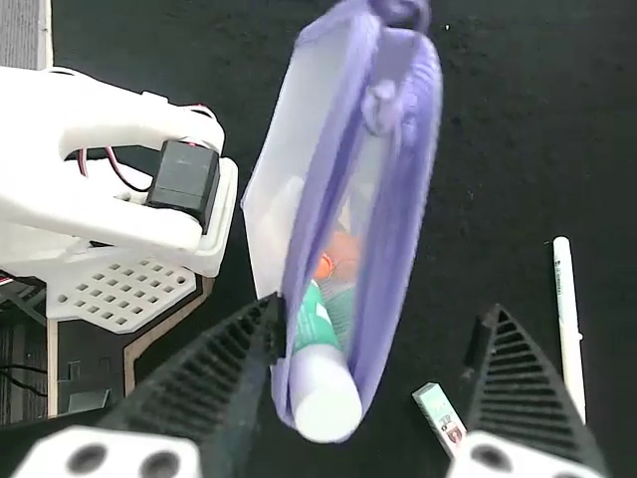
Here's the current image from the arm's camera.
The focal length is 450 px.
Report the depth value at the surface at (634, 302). approximately 36cm
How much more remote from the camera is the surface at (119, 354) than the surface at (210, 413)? approximately 18cm
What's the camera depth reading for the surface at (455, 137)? approximately 38cm
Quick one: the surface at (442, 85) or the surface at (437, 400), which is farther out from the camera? the surface at (442, 85)
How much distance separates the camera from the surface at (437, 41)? approximately 40cm
